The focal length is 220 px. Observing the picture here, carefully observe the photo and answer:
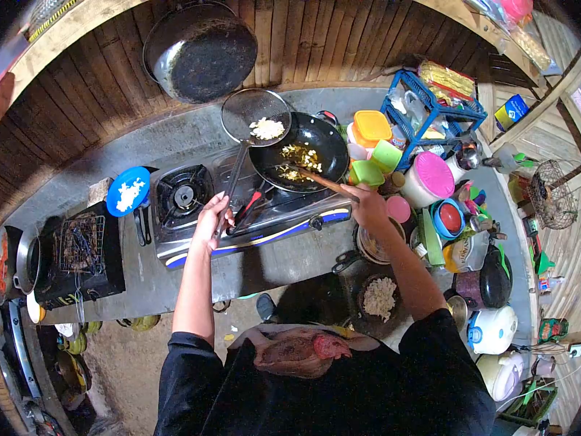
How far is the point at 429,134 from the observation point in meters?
0.74

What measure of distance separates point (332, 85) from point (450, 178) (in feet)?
1.97

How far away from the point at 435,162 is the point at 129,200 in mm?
1228

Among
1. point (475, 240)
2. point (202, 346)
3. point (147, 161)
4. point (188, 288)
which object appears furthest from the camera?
point (147, 161)

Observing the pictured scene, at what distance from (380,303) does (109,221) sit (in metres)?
1.18

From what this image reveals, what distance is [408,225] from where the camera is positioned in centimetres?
83.6

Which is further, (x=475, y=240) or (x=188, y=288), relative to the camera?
(x=475, y=240)

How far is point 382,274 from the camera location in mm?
760

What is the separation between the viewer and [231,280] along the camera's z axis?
0.74m

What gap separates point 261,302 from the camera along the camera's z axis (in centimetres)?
132.5

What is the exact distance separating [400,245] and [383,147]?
1.717ft

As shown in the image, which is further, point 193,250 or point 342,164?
point 342,164

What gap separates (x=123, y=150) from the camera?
2.120 feet

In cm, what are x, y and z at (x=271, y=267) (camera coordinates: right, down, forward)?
(-6.7, 17.5, 77.6)

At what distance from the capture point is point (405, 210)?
802 mm

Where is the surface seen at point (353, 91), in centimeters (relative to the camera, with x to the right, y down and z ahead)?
(24.8, -50.6, 75.9)

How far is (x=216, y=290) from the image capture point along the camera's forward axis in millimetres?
729

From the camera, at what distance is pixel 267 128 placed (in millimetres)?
642

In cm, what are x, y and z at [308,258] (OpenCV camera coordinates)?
(6.5, 14.4, 79.3)

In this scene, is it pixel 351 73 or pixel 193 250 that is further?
pixel 351 73

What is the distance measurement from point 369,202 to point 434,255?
1.800ft

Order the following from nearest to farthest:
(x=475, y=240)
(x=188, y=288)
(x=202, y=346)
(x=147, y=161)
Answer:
(x=202, y=346), (x=188, y=288), (x=475, y=240), (x=147, y=161)

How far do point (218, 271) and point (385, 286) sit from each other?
2.012 ft
